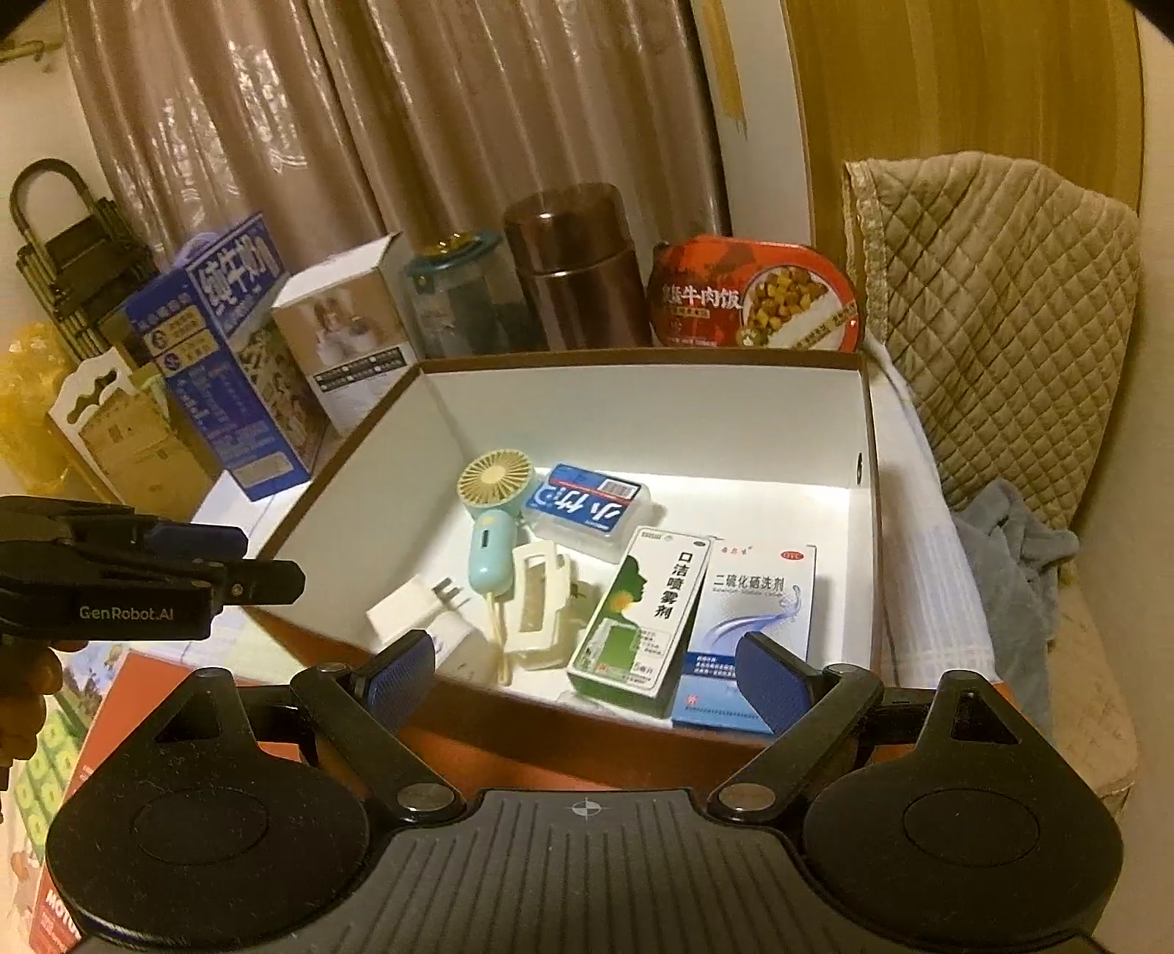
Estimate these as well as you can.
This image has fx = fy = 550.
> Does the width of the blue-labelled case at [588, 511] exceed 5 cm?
Yep
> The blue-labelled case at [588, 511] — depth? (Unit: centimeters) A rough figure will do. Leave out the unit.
38
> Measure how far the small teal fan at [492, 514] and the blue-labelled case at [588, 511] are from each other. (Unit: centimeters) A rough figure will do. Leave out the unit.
7
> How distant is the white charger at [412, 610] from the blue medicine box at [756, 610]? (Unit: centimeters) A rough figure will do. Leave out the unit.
23
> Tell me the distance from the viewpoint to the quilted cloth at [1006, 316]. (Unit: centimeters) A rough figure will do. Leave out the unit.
45
